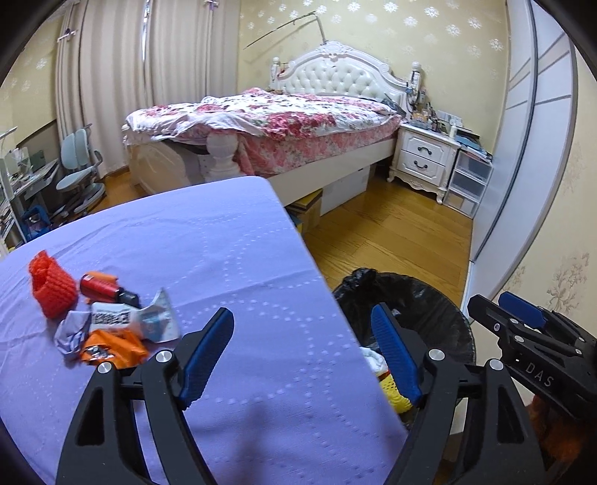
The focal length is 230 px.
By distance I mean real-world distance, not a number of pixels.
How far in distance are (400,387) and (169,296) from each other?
0.200m

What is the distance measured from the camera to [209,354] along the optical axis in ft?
0.274

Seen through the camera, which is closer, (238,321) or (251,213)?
(238,321)

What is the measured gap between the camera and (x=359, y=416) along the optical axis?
4.64 inches

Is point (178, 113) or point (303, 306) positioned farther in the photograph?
point (178, 113)

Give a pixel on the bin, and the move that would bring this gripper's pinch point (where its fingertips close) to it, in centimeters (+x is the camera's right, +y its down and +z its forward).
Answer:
(437, 302), offset (24.9, 5.9, 22.5)

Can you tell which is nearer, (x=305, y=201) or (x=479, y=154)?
(x=305, y=201)

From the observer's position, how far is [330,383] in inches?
5.40

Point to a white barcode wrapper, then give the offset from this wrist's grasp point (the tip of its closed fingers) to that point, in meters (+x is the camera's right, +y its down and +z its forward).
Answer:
(112, 317), offset (-0.157, 0.021, 0.008)

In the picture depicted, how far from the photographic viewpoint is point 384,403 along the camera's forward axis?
4.88 inches

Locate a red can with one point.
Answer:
(99, 287)

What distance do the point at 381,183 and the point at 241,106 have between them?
53.04 inches

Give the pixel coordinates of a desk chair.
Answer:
(80,175)

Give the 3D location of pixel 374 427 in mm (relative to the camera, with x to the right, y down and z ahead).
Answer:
(49, 115, 111)

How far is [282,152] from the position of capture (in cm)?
79.3

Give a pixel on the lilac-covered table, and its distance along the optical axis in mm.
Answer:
(231, 261), 224 mm

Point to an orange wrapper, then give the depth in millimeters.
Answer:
[116, 345], 111 millimeters

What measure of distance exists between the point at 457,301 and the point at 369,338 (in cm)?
83.9

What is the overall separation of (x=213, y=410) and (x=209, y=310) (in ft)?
0.283

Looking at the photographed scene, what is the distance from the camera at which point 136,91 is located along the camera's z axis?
160.3 centimetres

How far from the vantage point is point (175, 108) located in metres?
1.304

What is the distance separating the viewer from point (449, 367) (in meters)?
0.060

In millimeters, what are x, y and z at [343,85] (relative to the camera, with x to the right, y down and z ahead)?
(453, -1742, 1928)
